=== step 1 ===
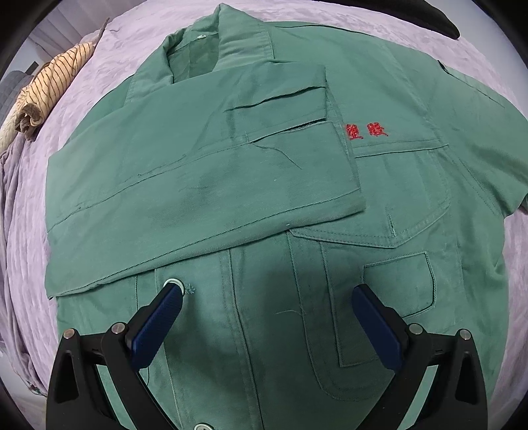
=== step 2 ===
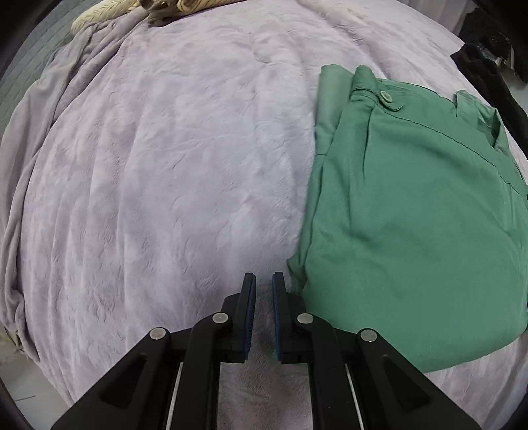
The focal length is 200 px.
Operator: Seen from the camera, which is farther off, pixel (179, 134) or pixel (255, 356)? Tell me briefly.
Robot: Pixel (179, 134).
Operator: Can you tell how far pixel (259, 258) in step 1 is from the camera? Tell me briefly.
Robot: Roughly 11.9 centimetres from the viewpoint.
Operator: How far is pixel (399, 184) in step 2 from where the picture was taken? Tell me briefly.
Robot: Depth: 14.7 centimetres.
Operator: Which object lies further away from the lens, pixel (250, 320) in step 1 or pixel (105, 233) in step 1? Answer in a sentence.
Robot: Pixel (105, 233) in step 1, it's more distant.
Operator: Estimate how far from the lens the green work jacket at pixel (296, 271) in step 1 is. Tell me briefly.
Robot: Looks like 11.4 centimetres.
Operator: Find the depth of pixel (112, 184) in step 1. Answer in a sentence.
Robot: I'd say 14.6 centimetres.
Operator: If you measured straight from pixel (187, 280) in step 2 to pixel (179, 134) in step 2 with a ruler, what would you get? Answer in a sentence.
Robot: It's about 14.8 centimetres.
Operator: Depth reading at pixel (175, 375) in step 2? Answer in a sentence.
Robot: That's 6.2 centimetres.
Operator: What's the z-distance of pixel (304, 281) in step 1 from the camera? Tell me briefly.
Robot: 11.2 centimetres.
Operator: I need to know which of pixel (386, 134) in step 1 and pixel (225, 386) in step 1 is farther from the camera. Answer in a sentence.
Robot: Pixel (386, 134) in step 1 is deeper.
